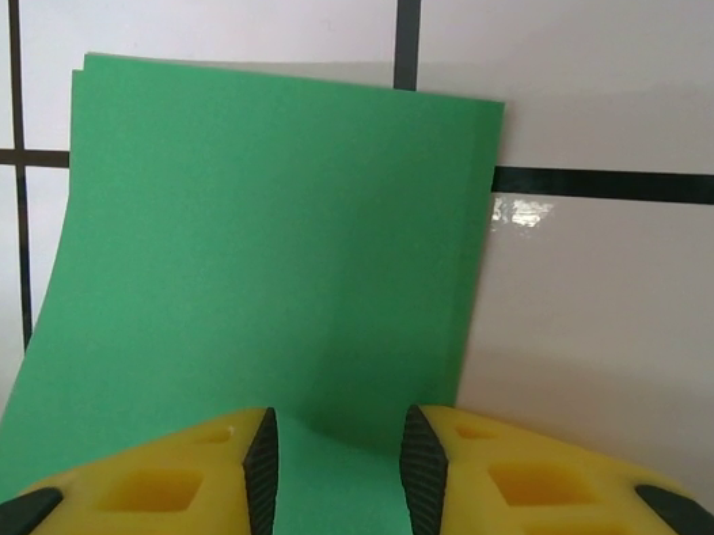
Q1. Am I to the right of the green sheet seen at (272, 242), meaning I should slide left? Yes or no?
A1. yes

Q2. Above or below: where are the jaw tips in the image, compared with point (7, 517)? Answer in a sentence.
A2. The jaw tips appear above point (7, 517) in the image.

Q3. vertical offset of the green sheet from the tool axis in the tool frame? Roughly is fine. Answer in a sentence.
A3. The vertical component of the green sheet's offset from the gripper axis, in the wrist image, is 3 cm up.

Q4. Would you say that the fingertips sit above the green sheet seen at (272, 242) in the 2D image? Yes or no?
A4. No.

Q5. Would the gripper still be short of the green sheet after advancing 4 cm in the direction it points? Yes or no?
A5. no

